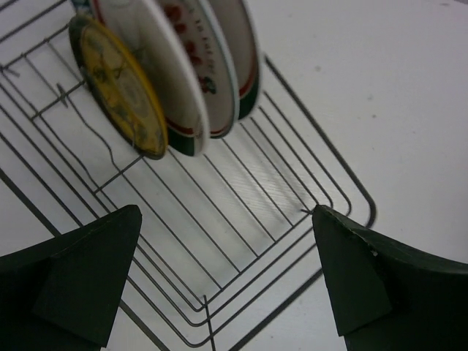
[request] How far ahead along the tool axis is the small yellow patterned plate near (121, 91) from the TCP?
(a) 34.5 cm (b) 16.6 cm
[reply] (b)
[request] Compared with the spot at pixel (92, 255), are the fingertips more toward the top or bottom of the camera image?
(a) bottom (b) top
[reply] (b)
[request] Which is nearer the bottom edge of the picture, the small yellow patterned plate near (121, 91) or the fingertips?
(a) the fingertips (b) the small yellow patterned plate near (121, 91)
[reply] (a)
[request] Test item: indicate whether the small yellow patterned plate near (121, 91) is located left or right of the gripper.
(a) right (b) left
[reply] (b)
